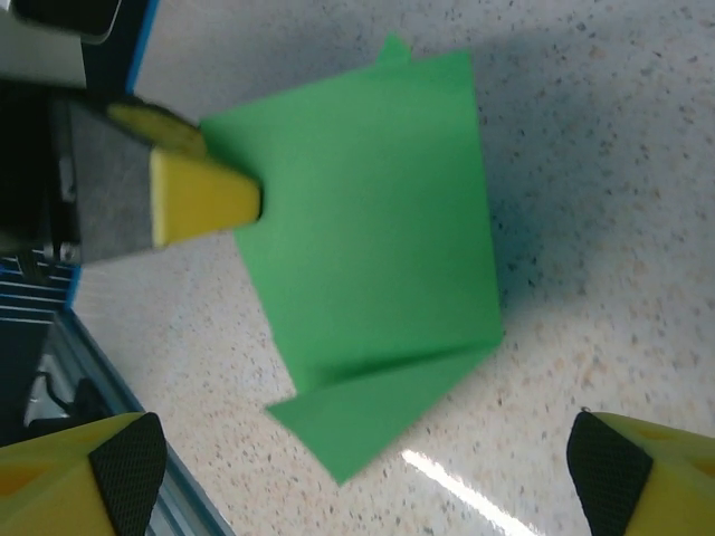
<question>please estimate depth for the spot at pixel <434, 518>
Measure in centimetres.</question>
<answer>20.5</answer>
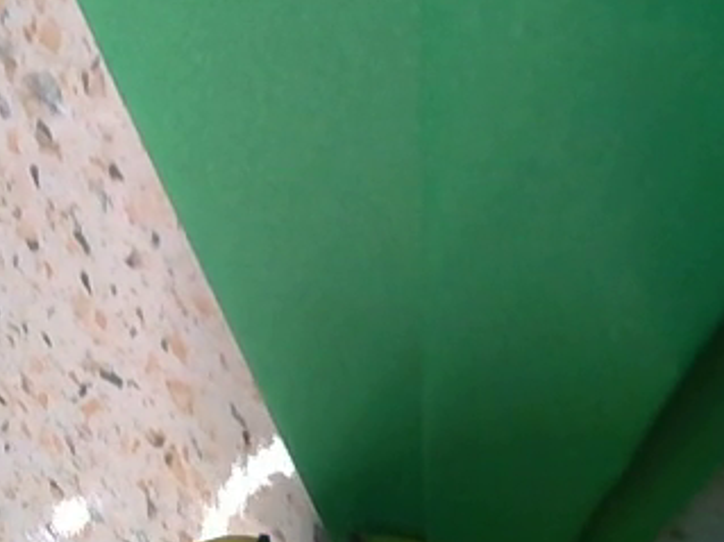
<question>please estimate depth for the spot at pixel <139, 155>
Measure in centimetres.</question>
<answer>9.3</answer>
